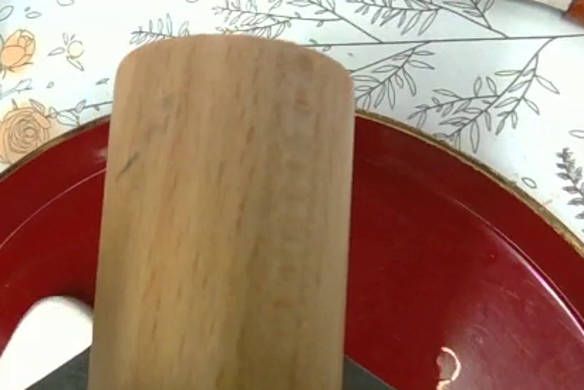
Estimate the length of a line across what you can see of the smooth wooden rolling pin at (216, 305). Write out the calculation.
Real span ≈ 3.5 cm
Endpoints: (97, 298), (342, 314)
Span in the image = √((342 - 97)² + (314 - 298)²) = 246 px
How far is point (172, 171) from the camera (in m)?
0.08
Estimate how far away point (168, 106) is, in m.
0.09
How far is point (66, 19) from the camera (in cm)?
26.8
